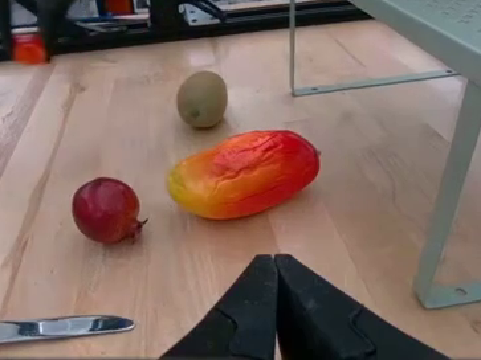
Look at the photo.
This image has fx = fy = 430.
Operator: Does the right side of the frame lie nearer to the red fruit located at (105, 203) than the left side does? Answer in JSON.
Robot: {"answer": "no"}
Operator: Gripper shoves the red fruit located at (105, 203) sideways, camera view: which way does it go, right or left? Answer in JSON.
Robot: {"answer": "left"}
